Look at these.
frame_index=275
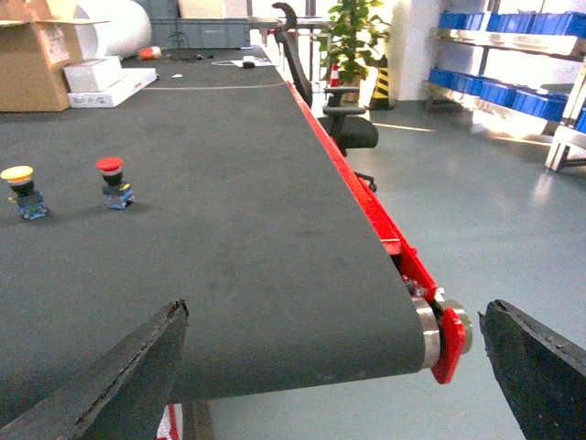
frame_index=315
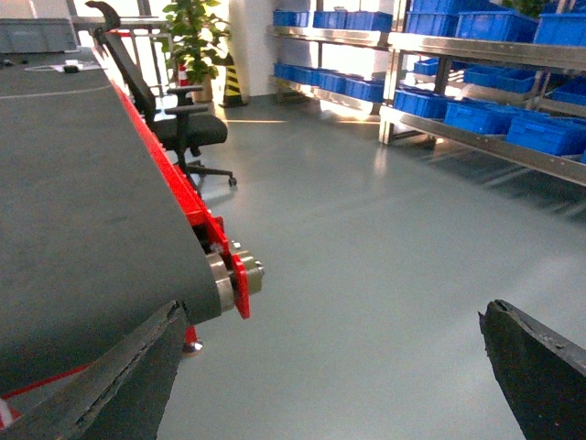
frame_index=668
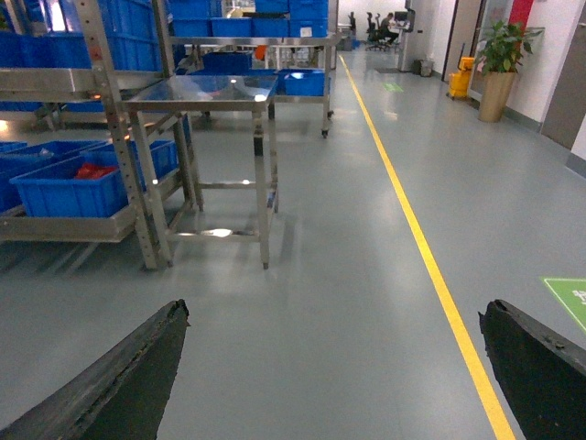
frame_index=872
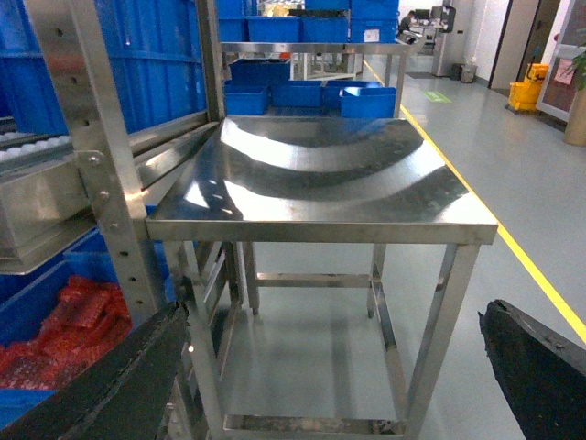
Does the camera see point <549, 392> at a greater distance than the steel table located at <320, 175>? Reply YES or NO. NO.
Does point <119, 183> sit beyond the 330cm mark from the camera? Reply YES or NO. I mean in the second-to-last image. NO.
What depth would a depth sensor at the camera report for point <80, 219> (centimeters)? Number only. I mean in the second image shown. 58.0
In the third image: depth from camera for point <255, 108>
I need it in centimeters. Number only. 135.3
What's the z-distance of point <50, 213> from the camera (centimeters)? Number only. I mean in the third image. 146.3
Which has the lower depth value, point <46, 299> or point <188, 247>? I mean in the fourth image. point <188, 247>
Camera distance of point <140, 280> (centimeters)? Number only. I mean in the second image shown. 45.5
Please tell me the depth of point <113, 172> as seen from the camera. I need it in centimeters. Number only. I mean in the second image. 74.7
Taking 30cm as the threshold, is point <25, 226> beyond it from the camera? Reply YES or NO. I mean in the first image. YES.
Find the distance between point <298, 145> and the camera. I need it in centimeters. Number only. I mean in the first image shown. 90.7
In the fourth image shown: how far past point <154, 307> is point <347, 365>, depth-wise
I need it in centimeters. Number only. 66.6
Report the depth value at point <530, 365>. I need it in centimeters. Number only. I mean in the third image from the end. 8.2
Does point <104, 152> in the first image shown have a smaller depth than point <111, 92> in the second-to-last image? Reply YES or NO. YES.
